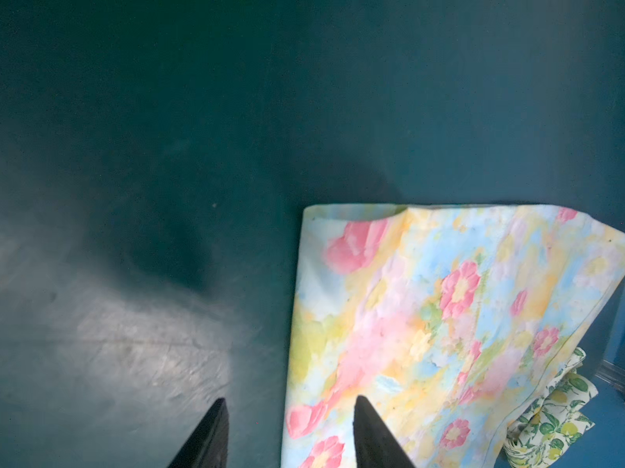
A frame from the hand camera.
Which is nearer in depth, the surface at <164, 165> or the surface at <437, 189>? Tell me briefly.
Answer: It's the surface at <164, 165>.
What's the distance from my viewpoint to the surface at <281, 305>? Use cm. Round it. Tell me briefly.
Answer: It's 13cm away.
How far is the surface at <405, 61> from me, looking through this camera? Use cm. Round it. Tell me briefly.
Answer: Its depth is about 13cm.
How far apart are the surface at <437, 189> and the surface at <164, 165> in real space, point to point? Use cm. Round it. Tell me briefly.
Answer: I'd say 15cm.
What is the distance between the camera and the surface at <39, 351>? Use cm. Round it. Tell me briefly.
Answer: The surface at <39, 351> sits about 8cm away.
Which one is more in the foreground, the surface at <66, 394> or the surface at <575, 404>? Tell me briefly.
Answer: the surface at <66, 394>
